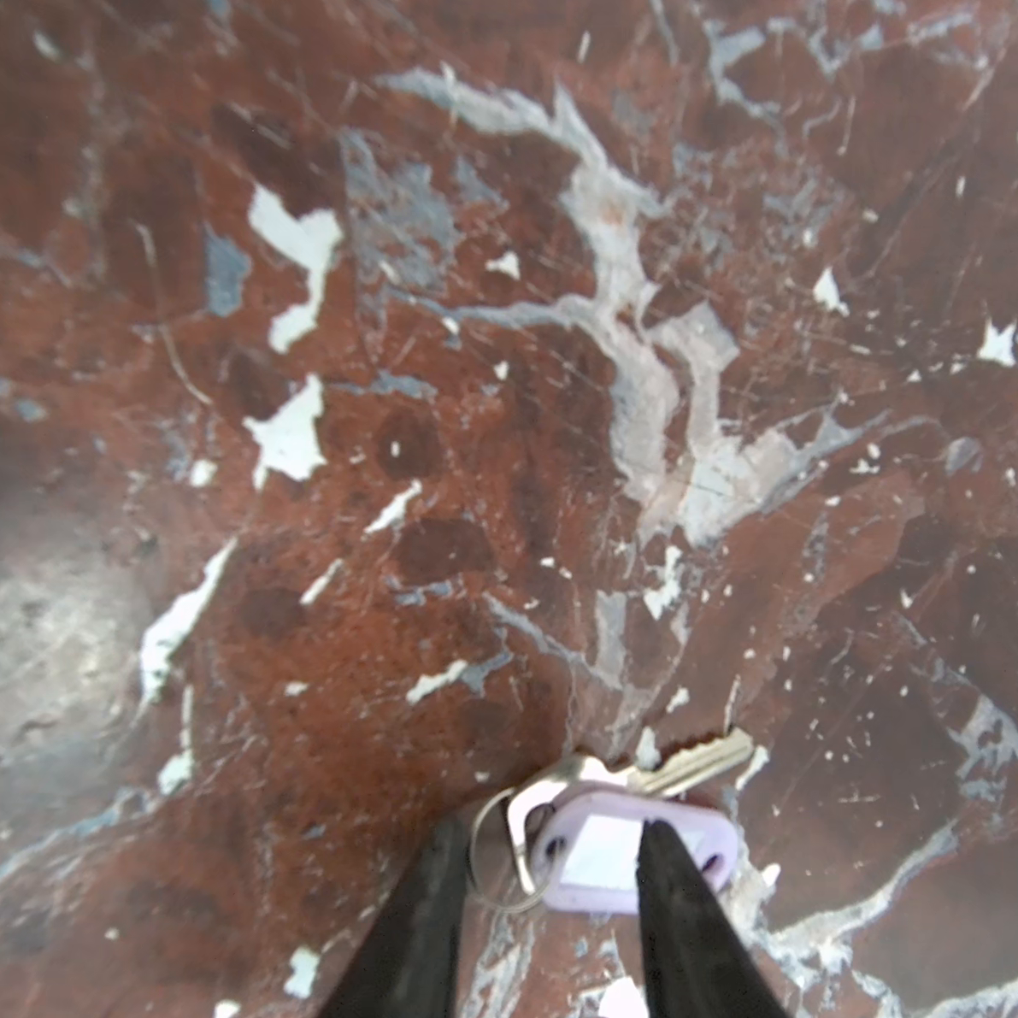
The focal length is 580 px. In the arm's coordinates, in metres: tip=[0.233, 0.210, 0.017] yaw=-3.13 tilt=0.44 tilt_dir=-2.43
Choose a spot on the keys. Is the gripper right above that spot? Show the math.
Keys: pixel (603, 849)
Going straight down, the gripper lands at: (519, 807)
Error right in the image ≈ 0.016 m
Error up in the image ≈ -0.011 m
Image right, in the arm's axes = (cos(yaw), sin(yaw)) = (cos(-3.13), sin(-3.13)) = (-1.000, -0.012)
Image up, in the arm's axes = (-sin(yaw), cos(yaw)) = (0.012, -1.000)
Move = error right × image right + error up × image up = 0.016 × (-1.000, -0.012) + (-0.011) × (0.012, -1.000) = (-0.016, 0.011) m
Goal = tip + move = (0.233, 0.210) + (-0.016, 0.011) = (0.217, 0.221) m
Length of the move = √((-0.016)² + 0.011²) = 0.019 m
Lined up (within 0.02 m)? 0.019 < 0.02, so yes
